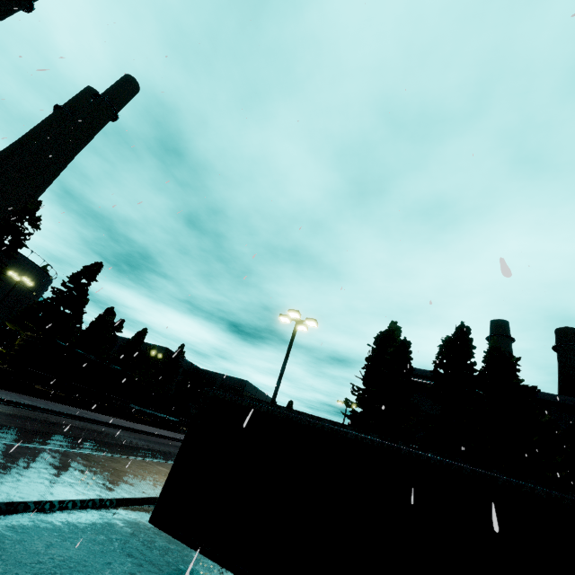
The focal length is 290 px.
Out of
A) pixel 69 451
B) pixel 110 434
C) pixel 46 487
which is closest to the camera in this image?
pixel 46 487

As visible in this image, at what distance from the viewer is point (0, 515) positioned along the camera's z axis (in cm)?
627

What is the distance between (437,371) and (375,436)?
54.4 feet

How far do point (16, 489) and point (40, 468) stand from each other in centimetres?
236

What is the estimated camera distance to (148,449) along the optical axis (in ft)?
70.8

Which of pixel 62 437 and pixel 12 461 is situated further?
pixel 62 437

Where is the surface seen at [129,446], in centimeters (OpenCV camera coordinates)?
(-1113, 1119, 2030)

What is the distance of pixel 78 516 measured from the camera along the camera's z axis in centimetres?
737

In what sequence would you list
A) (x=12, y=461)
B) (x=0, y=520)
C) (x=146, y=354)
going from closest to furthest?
(x=0, y=520)
(x=12, y=461)
(x=146, y=354)

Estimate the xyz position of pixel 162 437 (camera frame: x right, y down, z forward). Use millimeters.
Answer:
(-13889, 16676, 31859)

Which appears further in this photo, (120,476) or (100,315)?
(100,315)

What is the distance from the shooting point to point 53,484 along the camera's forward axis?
821 cm

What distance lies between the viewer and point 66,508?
7574mm

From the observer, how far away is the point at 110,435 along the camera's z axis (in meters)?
21.9

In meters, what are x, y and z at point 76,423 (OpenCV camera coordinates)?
(-15.97, 10.32, 21.80)

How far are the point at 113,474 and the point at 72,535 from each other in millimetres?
5540

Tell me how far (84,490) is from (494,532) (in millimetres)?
10361

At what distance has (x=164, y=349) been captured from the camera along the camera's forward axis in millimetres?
71938

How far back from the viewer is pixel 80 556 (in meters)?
5.71

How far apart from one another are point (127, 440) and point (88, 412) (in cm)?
997

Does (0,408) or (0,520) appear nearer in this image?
(0,520)

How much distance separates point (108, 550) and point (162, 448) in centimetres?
2091

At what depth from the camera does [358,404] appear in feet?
76.9
